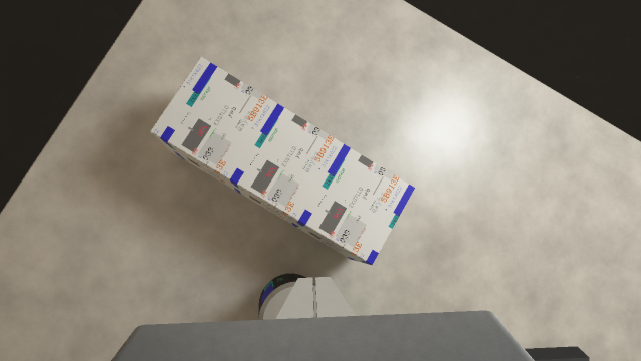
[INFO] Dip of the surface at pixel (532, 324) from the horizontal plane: 0 deg
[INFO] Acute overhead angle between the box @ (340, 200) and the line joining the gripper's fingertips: 33 deg
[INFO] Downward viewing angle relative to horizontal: 80 deg
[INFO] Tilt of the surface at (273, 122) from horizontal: 0 deg
